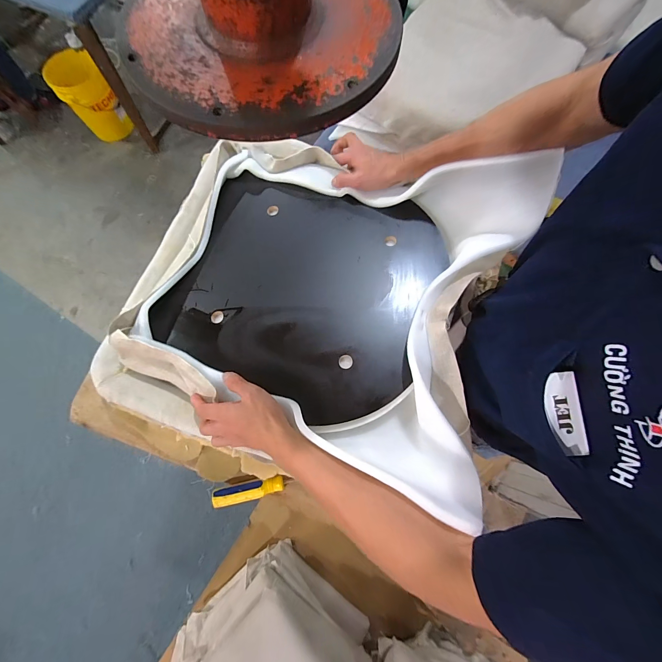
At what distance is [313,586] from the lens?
1.15 metres

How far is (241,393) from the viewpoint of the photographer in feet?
1.27

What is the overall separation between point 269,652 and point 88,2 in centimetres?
277.7

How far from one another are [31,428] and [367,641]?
2.08 metres

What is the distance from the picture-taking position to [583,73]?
33.3 cm

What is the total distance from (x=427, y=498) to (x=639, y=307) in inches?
9.22

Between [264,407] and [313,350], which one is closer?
[264,407]

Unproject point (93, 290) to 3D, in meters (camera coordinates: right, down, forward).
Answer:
(-1.343, -0.229, 1.720)

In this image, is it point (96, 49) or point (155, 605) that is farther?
point (96, 49)

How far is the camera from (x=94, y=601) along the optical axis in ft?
4.50

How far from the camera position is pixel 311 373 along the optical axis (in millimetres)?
436

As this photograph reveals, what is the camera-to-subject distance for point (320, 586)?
46.23 inches

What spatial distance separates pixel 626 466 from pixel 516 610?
0.430ft

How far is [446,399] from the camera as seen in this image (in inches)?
16.48

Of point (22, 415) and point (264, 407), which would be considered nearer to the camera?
point (264, 407)

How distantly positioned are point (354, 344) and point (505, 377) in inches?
8.39

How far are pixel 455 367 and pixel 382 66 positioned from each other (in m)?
0.36

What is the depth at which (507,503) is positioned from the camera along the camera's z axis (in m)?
1.15

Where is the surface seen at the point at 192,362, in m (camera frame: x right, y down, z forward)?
(-0.200, 0.045, 0.438)

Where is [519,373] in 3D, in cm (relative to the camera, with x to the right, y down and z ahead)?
(15.8, 3.6, 25.4)

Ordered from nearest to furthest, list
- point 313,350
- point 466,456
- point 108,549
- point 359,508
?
point 359,508
point 466,456
point 313,350
point 108,549

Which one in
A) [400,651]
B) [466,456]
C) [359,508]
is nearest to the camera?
[359,508]

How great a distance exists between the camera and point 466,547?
0.875 feet
